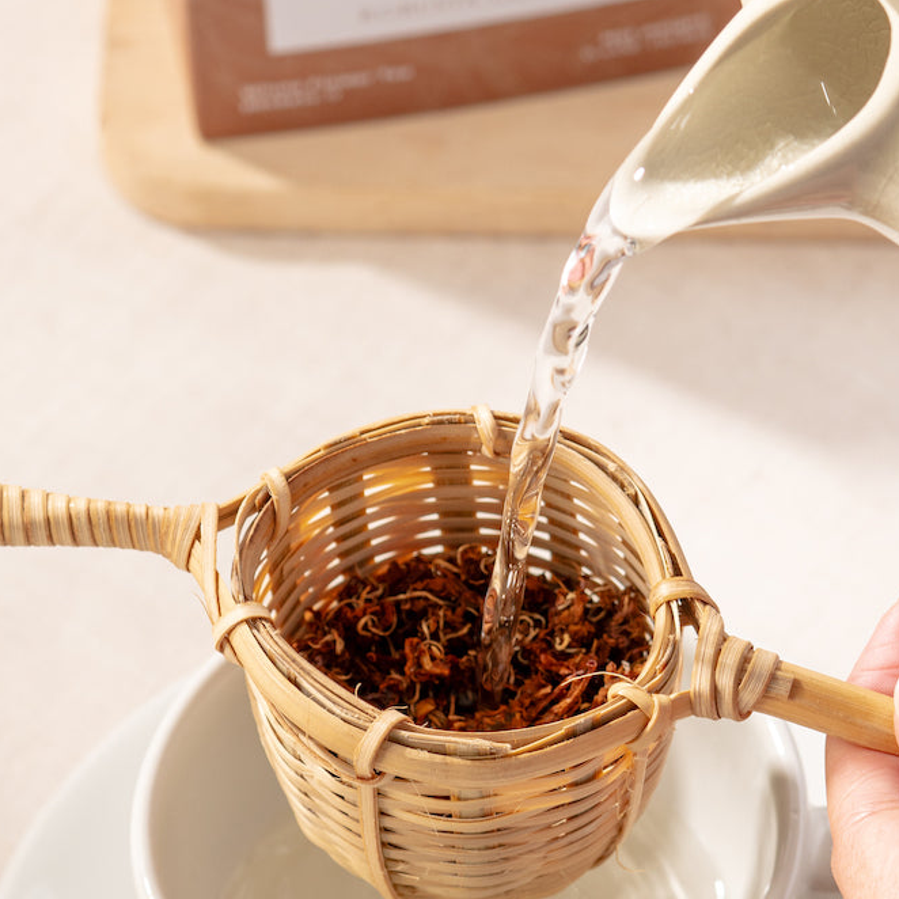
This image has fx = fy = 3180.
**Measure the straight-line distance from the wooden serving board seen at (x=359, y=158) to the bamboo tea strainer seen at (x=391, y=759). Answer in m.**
roughly 0.27 meters

